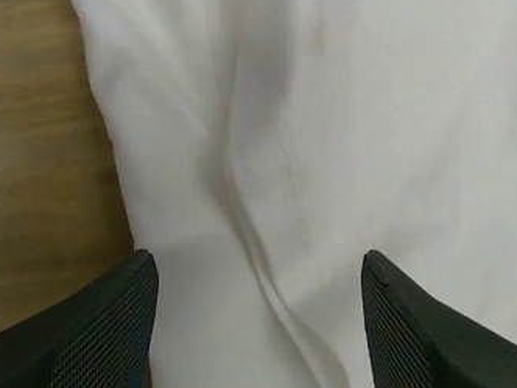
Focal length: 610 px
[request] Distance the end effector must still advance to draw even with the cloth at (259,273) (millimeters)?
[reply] Estimated 33 millimeters.
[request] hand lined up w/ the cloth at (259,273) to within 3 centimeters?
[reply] nope
